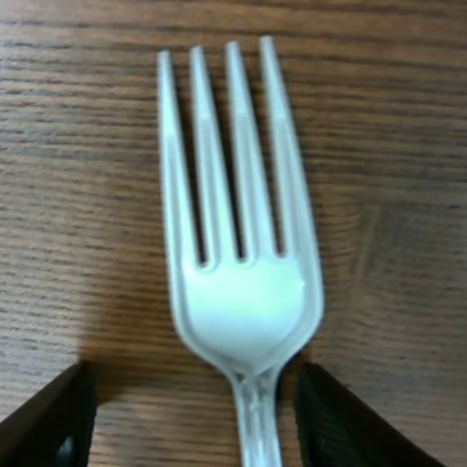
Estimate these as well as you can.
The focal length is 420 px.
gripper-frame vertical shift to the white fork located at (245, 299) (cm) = up by 2
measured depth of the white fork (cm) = 9
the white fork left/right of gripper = right
